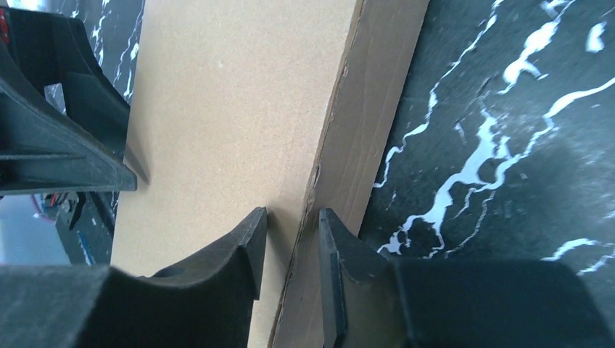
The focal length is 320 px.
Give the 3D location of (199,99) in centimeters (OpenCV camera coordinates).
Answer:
(-6.4, -4.6, 18.5)

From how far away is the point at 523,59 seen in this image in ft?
0.480

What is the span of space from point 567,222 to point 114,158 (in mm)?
253

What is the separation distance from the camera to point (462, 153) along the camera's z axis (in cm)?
16.2

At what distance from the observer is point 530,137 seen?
5.73 inches

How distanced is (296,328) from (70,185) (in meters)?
0.168

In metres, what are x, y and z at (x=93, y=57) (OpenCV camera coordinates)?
(-0.171, -0.095, 0.248)

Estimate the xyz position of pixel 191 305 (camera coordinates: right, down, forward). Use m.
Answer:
(-0.019, 0.021, 0.052)

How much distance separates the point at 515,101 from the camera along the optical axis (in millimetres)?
149

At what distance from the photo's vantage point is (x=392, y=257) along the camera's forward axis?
0.185 metres

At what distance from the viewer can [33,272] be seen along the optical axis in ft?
0.110

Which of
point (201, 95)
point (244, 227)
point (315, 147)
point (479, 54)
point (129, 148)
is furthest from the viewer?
point (129, 148)

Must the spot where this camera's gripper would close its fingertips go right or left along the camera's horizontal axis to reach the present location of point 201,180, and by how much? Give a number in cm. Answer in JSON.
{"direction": "left", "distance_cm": 5.5}

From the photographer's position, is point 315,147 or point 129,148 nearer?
point 315,147

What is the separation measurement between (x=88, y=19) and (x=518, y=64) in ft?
1.676

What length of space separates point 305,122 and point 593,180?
0.126 metres

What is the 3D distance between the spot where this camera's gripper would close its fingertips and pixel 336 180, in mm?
27

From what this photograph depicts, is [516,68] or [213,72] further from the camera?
[213,72]

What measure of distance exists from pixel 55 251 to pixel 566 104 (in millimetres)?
672

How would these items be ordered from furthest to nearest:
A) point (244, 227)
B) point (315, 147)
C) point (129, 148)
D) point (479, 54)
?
point (129, 148), point (479, 54), point (315, 147), point (244, 227)

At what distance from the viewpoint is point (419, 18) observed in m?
0.167

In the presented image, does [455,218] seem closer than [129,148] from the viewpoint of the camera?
Yes

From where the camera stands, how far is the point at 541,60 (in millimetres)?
142

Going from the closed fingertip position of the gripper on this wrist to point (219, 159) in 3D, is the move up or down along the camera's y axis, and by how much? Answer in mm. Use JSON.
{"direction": "up", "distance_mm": 28}

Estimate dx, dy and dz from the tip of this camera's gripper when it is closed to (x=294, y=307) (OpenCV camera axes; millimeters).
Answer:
(1, 47, 6)

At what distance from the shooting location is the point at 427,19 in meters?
0.171

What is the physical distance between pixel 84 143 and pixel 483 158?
0.230 meters
